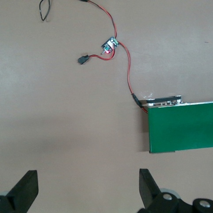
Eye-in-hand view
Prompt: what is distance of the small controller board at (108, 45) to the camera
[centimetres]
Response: About 57 centimetres from the camera.

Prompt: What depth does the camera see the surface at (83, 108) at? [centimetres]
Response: 61 centimetres.

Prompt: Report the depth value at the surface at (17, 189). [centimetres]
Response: 11 centimetres, roughly.

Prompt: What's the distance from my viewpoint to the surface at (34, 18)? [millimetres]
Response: 558 millimetres from the camera.

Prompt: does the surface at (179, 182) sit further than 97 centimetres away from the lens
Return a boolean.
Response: False

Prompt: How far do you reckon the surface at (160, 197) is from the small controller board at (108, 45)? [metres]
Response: roughly 0.53 metres

